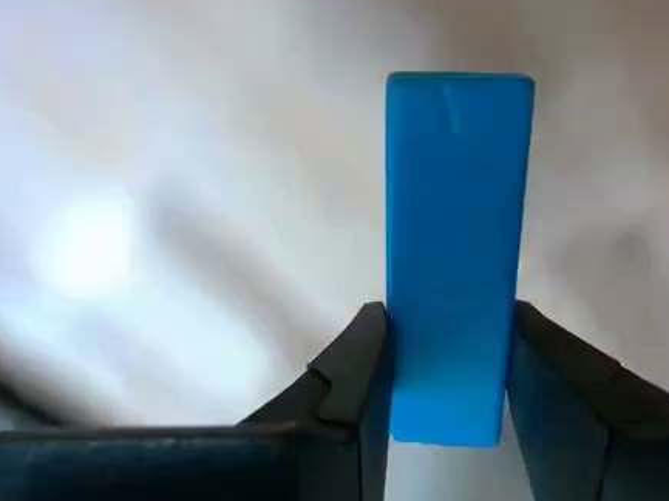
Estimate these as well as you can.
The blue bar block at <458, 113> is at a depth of 0.078 m.
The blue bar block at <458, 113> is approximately 0.022 m in width.
